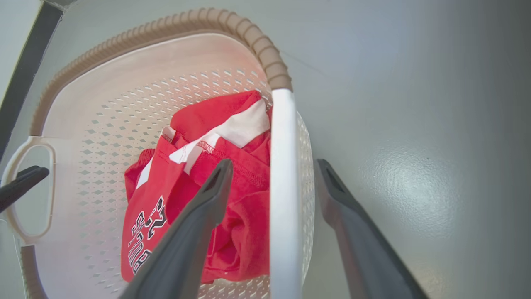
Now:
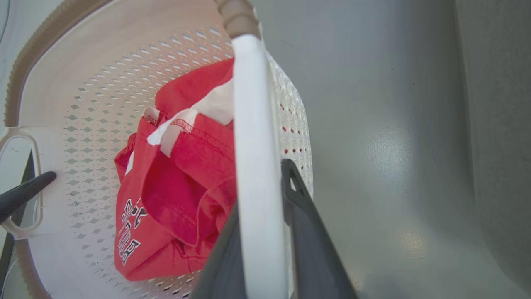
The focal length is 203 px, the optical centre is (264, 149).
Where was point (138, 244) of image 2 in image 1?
[150, 254]
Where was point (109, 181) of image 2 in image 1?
[117, 193]
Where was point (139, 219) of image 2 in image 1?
[153, 230]
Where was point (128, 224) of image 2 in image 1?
[140, 235]
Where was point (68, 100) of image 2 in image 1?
[90, 115]
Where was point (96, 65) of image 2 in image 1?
[122, 85]
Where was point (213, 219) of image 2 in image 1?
[228, 231]
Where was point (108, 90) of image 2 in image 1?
[128, 108]
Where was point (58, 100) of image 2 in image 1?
[81, 115]
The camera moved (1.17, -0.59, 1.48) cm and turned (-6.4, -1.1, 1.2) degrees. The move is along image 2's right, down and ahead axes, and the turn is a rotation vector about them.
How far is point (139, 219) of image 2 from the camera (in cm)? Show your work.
In image 1: (153, 230)
Lens distortion: small
Without the rotation = (153, 230) rotated by (6.4, 1.1, -1.2) degrees = (163, 206)
Parallax in x = 163 - 139 = 24 px
Pixels from centre = 163 - 264 = -101 px
Depth = (focal length * move right - pixels from centre * move ahead) / parallax = (203 * 1.17 - (-101) * 1.48) / 24 = (237.51 - (-149.48)) / 24 = 386.99 / 24 = 16.1 cm
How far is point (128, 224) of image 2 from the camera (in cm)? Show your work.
In image 1: (140, 235)
Lens distortion: small
Without the rotation = (140, 235) rotated by (6.4, 1.1, -1.2) degrees = (152, 211)
Parallax in x = 152 - 128 = 24 px
Pixels from centre = 152 - 264 = -112 px
Depth = (focal length * move right - pixels from centre * move ahead) / parallax = (203 * 1.17 - (-112) * 1.48) / 24 = (237.51 - (-165.76)) / 24 = 403.27 / 24 = 16.8 cm
